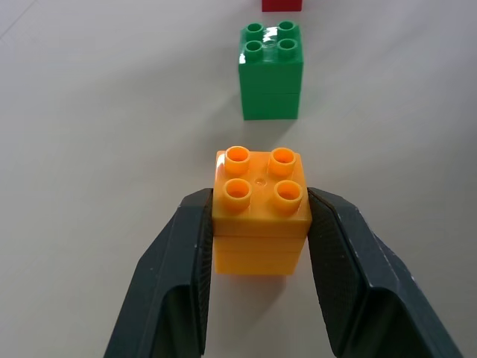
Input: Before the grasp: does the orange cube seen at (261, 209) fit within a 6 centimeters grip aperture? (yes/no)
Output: Yes
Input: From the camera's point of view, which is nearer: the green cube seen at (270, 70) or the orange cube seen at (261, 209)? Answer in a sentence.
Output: The orange cube is the nearer one.
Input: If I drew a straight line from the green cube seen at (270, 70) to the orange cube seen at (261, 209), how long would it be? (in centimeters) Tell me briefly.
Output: Just about 8.1 centimeters.
